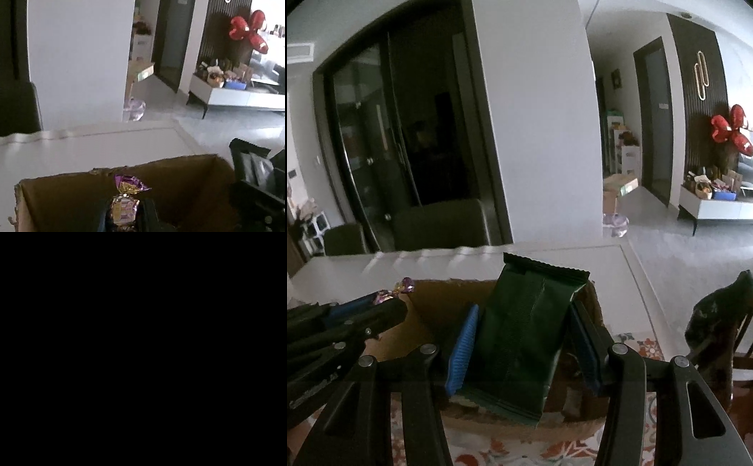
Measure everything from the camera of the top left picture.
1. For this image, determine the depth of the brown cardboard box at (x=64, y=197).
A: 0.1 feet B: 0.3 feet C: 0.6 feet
C
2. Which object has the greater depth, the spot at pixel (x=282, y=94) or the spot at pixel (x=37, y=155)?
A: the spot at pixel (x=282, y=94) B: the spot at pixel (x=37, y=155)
A
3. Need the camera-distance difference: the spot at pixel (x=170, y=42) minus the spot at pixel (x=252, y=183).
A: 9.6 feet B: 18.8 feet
A
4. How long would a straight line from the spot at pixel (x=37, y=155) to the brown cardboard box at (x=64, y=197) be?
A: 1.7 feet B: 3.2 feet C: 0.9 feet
C
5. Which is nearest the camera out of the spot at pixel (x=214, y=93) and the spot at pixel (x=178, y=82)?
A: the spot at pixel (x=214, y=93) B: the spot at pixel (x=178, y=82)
A
